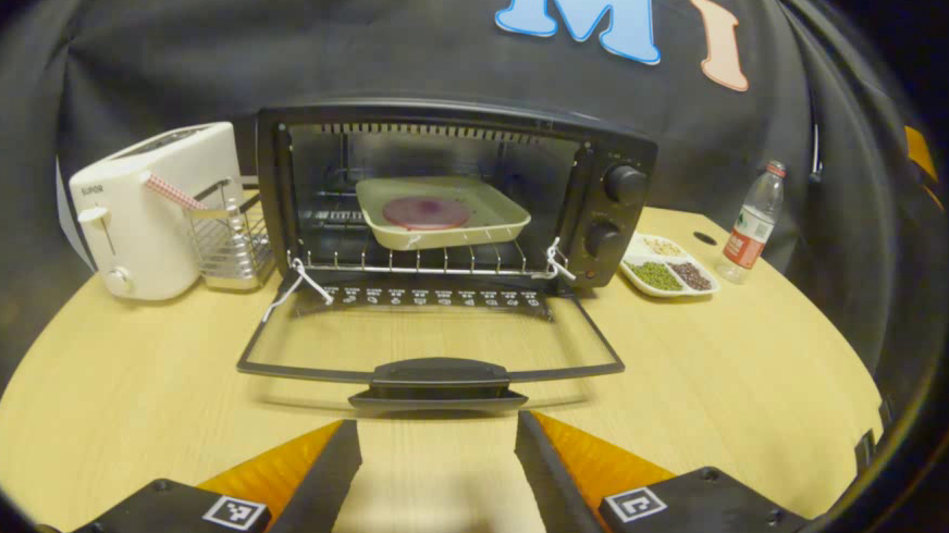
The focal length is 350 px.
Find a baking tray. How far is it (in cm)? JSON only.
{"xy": [495, 222], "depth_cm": 32.9}
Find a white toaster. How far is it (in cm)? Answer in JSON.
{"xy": [137, 227], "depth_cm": 25.0}
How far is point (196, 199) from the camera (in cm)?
31.1
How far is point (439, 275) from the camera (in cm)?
35.6
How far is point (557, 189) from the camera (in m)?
0.32
